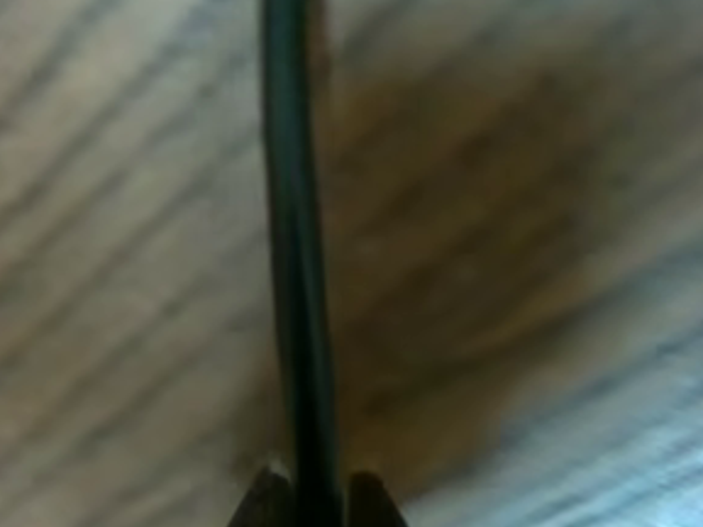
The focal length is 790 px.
Input: Tell me if pixel (589, 242) is nearer to the camera than 4.4 centimeters. Answer yes or no.
Output: No.
Input: Tell me if pixel (137, 57) is nearer to the camera than 20 centimeters. Answer yes or no.
Output: Yes.
Input: Tell me if pixel (240, 247) is nearer to the camera than 5 centimeters. Answer yes or no.
Output: No.
Input: Tell me if pixel (189, 411) is nearer to the camera than 20 centimeters. Answer yes or no.
Output: Yes.
Input: Tell me if pixel (696, 398) is nearer to the camera than 5.3 centimeters. Answer yes or no.
Output: No.
